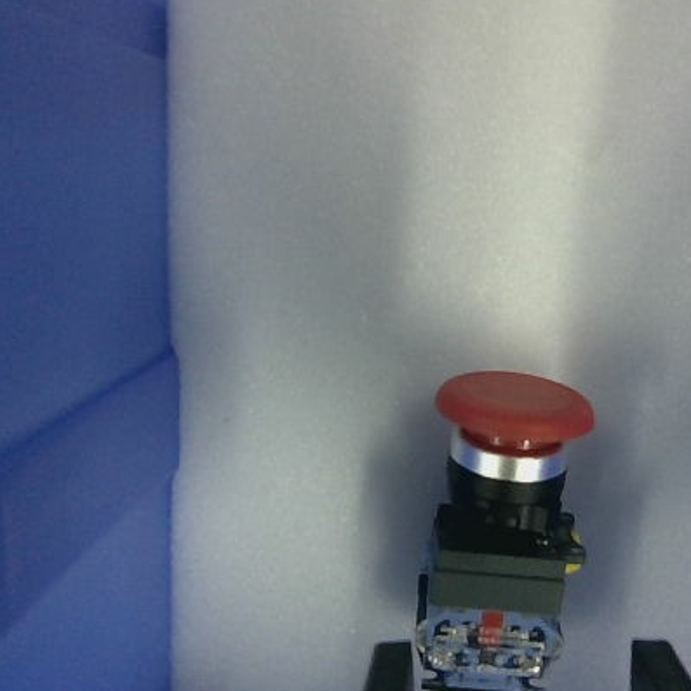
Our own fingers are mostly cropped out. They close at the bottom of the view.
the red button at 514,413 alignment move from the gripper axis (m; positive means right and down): (0.001, -0.050)
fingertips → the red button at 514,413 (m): 0.062
